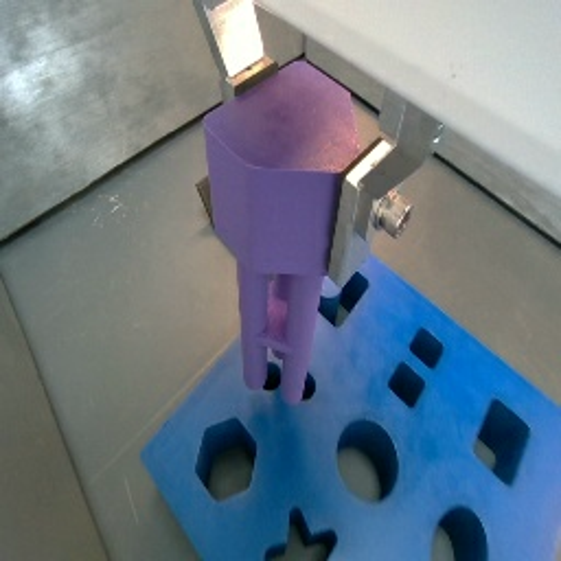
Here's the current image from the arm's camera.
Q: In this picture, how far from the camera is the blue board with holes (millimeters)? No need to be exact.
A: about 241 mm
